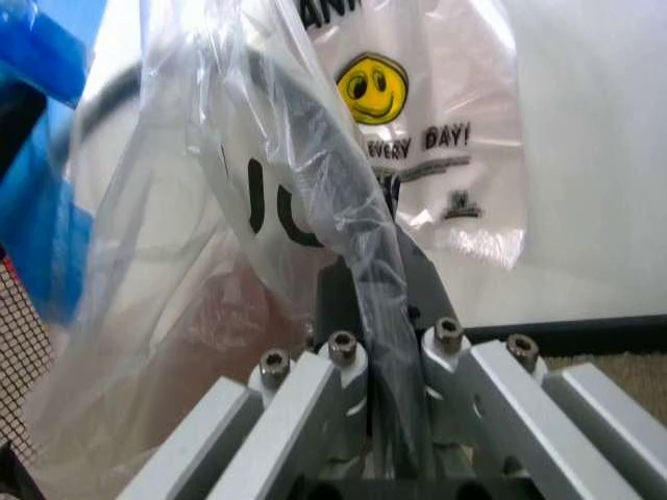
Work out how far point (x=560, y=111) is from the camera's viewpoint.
0.357 m
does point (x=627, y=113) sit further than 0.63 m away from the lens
no
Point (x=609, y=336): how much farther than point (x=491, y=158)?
0.109 m
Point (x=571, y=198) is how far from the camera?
0.393 m
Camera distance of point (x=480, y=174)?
0.357 m
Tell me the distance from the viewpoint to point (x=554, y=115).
0.359 m
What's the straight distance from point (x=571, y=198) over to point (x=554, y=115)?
0.083 m
